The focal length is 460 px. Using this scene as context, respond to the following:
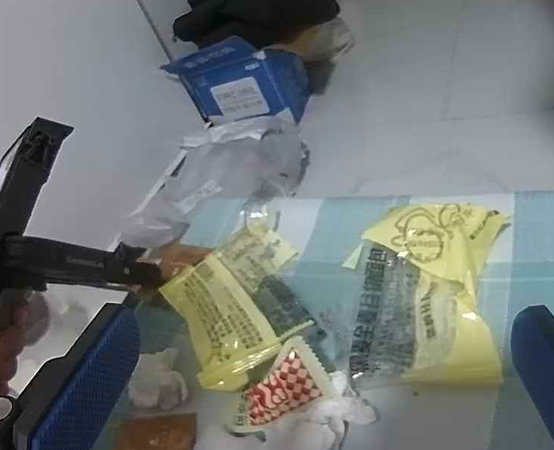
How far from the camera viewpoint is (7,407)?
2.89 inches

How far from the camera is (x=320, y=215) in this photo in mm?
347

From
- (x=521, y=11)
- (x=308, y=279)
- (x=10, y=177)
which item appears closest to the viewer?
(x=10, y=177)

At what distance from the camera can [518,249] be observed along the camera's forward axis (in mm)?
251

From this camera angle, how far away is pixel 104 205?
1.102 metres

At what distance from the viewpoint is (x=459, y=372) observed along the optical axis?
0.662 feet

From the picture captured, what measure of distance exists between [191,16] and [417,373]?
116.7 centimetres

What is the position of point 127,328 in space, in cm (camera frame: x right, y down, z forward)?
(-3.6, 2.5, 10.6)

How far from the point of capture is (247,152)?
1090mm

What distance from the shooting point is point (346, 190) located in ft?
3.401

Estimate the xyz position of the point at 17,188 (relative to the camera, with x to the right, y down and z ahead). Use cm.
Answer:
(-16.3, -1.8, 25.6)

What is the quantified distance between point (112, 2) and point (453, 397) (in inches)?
48.26

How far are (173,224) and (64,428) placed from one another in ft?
3.077

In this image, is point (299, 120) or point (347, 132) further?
point (299, 120)

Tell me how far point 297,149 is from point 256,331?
2.994 feet

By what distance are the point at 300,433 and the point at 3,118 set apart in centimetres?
94.6

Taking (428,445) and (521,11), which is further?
(521,11)

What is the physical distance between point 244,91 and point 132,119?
0.335 meters

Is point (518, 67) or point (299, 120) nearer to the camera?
point (518, 67)

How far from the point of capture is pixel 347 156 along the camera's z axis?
112.9 cm

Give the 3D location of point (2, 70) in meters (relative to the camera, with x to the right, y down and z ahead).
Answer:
(-0.613, -0.316, 0.846)

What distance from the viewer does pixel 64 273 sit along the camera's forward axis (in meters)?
0.256

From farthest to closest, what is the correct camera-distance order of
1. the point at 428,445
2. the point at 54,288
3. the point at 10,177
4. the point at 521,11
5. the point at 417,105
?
the point at 521,11
the point at 417,105
the point at 54,288
the point at 10,177
the point at 428,445
